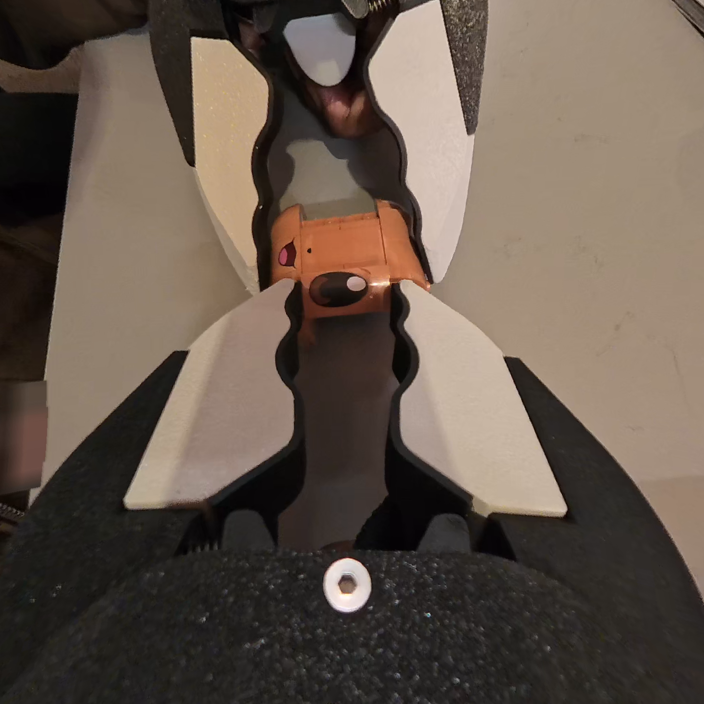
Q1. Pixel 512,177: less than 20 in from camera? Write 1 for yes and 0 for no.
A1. 1

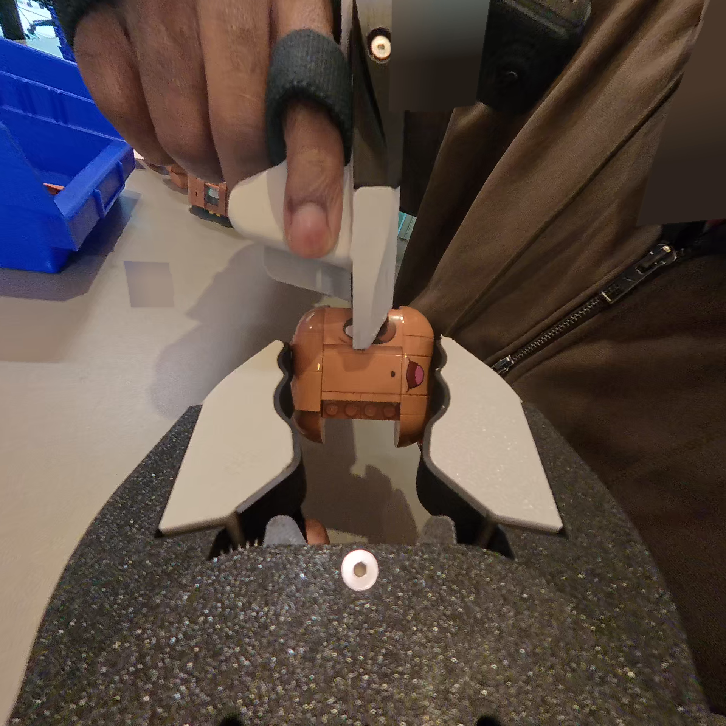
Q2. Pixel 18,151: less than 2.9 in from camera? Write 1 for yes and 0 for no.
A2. 0

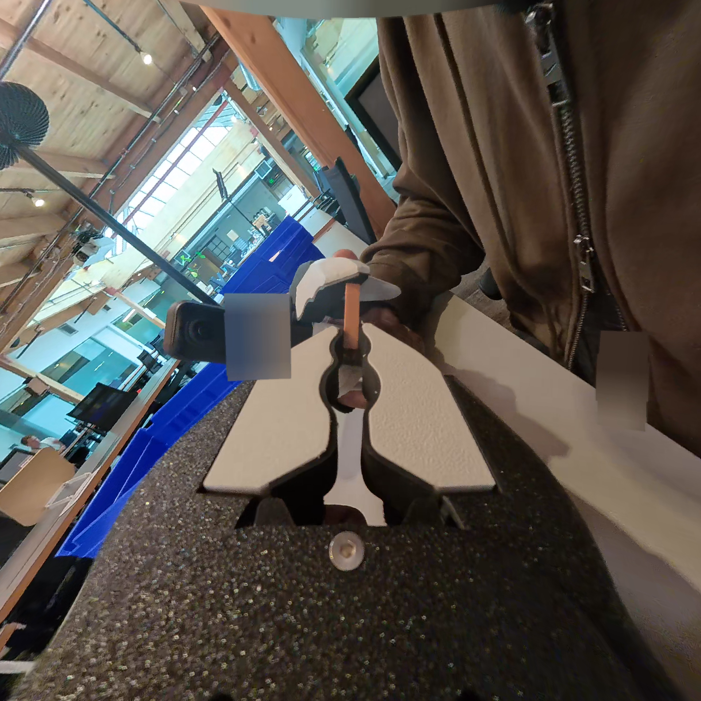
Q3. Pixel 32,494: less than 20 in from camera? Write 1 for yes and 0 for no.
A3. 0

